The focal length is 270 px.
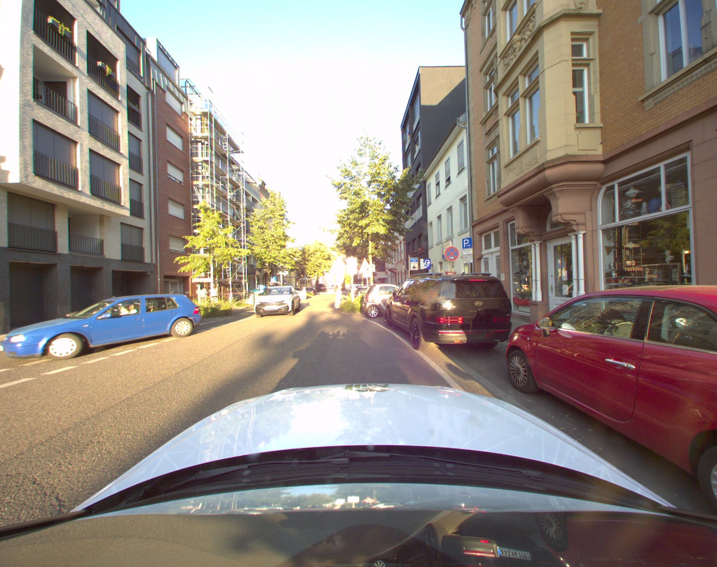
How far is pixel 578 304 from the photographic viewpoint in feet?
9.51

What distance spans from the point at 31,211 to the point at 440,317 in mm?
17480

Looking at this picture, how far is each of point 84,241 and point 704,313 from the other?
22049 mm

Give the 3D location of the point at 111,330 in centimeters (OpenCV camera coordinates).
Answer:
(-665, 126, 707)

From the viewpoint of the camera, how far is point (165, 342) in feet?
26.1

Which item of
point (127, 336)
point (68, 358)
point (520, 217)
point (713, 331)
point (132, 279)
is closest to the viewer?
point (713, 331)

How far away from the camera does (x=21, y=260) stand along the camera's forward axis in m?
11.0

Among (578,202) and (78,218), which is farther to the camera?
(78,218)

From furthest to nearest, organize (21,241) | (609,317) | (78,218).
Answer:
(78,218) > (21,241) > (609,317)

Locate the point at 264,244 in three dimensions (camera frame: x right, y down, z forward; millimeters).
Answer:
(-8891, -3365, 24187)

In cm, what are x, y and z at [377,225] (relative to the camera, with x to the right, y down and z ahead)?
(83, -339, 1633)

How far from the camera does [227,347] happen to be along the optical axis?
22.0ft

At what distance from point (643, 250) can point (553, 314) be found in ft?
38.3

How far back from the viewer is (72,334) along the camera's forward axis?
648cm

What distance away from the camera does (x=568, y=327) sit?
3.13 metres

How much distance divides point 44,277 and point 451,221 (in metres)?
21.8

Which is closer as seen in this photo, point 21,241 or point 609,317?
point 609,317

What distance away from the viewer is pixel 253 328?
9.78 meters

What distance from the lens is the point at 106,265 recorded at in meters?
14.9

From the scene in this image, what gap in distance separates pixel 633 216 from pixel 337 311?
42.5ft

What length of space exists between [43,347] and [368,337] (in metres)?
7.54

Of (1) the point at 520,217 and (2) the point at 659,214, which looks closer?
(2) the point at 659,214

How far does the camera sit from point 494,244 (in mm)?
12673
